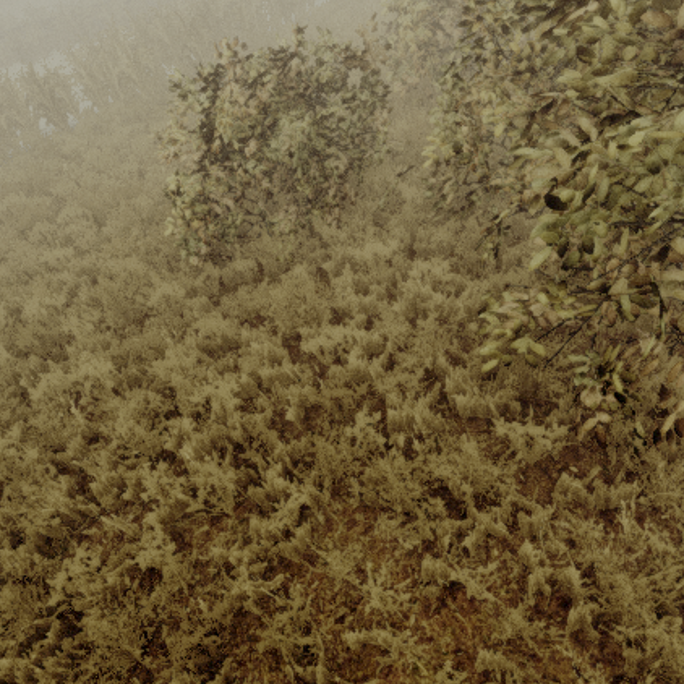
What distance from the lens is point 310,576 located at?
4256 mm

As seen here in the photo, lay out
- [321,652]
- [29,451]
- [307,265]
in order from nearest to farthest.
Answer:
[321,652]
[29,451]
[307,265]

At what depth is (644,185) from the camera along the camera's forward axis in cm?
322

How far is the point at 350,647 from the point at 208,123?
5824 millimetres

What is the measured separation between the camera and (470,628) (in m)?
3.83

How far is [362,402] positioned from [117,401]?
2.43 m

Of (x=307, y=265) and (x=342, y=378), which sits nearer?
(x=342, y=378)

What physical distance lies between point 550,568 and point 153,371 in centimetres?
444

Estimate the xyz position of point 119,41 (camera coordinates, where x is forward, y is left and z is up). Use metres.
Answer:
(14.73, 6.80, 9.16)

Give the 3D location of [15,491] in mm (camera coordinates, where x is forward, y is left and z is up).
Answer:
(5083, 3293, -1500)

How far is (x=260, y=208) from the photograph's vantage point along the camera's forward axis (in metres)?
7.30

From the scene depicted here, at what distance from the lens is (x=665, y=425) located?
316 cm

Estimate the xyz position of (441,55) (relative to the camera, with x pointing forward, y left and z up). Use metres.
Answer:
(9.25, -1.79, 5.21)

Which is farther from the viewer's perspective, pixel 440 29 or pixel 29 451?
pixel 440 29

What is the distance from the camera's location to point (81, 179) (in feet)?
31.8

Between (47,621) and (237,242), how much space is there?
5.22 m

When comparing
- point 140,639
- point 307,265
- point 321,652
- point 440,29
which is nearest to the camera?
point 321,652

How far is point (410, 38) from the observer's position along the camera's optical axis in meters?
8.58

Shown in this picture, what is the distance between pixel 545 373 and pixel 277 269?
12.5 ft

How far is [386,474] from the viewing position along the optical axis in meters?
4.08

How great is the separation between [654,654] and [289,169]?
6155 millimetres

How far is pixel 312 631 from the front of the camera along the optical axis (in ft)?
12.6

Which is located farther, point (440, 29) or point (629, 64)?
point (440, 29)
